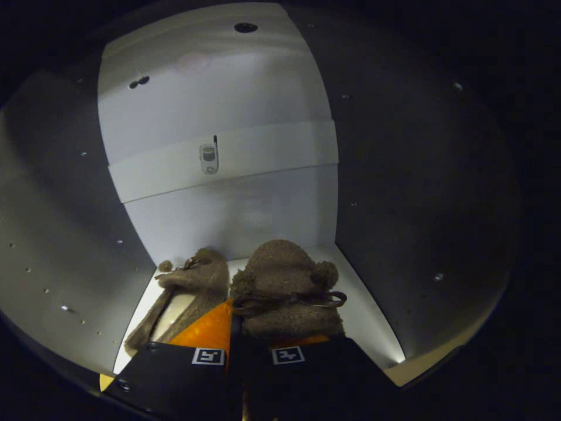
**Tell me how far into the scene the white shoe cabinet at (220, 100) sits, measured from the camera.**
19.3 cm

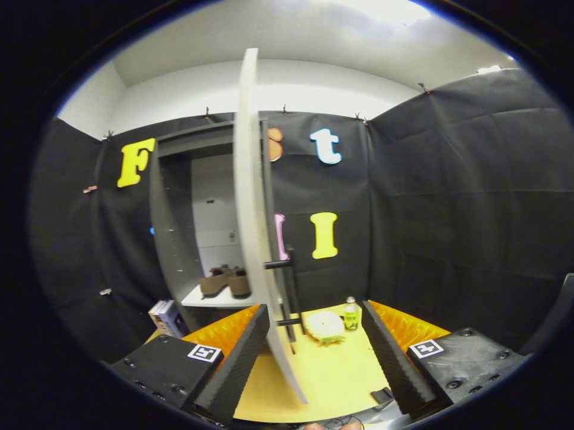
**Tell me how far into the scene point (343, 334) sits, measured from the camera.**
68.2 cm

